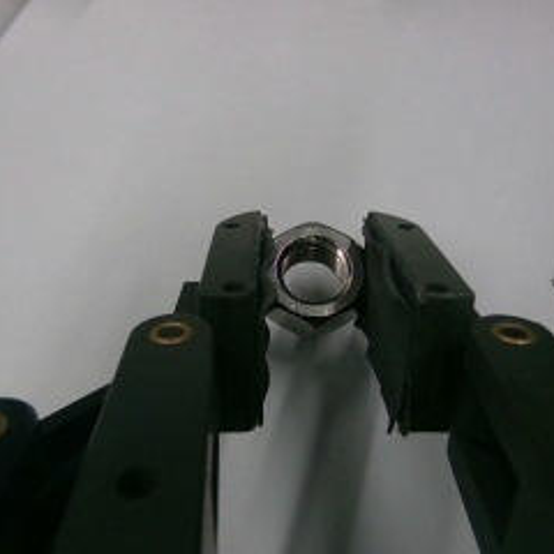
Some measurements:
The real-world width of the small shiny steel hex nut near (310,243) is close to eighteen millimetres.
